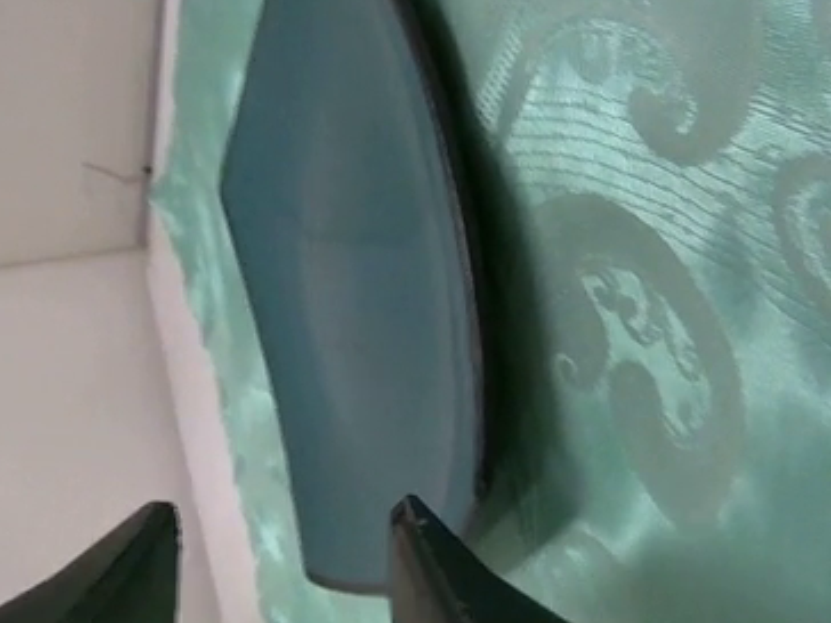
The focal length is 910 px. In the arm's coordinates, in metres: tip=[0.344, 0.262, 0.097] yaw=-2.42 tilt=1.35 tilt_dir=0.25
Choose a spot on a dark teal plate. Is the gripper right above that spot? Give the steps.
Dark teal plate: pixel (343, 192)
Spot straight below the gripper: (621, 473)
Gap right in the image ~ -0.114 m
Gap up in the image ~ 0.031 m
Image right, in the arm's axes = (cos(yaw), sin(yaw)) = (cos(-2.42), sin(-2.42)) = (-0.751, -0.661)
Image up, in the arm's axes = (-sin(yaw), cos(yaw)) = (0.661, -0.751)
Move = gap right * image right + gap up * image up = -0.114 * (-0.751, -0.661) + 0.031 * (0.661, -0.751) = (0.106, 0.052) m
Goal = tip + move = (0.344, 0.262) + (0.106, 0.052) = (0.450, 0.314) m
Length of the move = sqrt(0.106**2 + 0.052**2) = 0.118 m
Lined up (within 0.02 m)? 0.118 >= 0.02, so no
